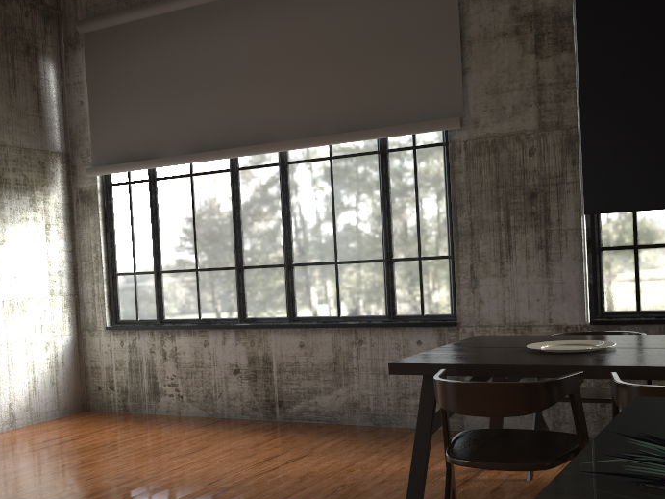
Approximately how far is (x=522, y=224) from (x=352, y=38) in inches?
94.9

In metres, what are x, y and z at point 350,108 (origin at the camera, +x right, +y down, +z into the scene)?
(0.17, -1.34, 8.21)

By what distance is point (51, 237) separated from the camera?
31.7 feet

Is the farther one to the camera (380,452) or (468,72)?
(468,72)

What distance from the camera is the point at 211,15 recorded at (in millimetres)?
8938

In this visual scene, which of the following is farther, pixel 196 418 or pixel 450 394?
pixel 196 418

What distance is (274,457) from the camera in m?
7.06

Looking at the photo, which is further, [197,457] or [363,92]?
[363,92]

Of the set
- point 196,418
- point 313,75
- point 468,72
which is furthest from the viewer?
point 196,418

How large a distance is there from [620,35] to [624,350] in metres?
3.19

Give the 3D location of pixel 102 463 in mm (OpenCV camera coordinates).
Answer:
(-1958, 1822, 7116)

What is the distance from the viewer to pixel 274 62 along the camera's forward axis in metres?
8.61

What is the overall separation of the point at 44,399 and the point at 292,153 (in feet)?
12.9

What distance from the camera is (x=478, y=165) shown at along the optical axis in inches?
301

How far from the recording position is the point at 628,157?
7.08 meters

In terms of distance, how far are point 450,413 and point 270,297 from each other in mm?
4166

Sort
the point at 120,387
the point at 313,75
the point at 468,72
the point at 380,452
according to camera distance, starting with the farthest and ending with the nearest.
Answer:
the point at 120,387 → the point at 313,75 → the point at 468,72 → the point at 380,452

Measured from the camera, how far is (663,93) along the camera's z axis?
6.95m

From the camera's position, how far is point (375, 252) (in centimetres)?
826

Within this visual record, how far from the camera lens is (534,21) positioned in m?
7.41

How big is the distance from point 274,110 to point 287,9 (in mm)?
982

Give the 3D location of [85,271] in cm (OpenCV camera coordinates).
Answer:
(-290, 26, 992)

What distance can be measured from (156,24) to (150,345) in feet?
11.5
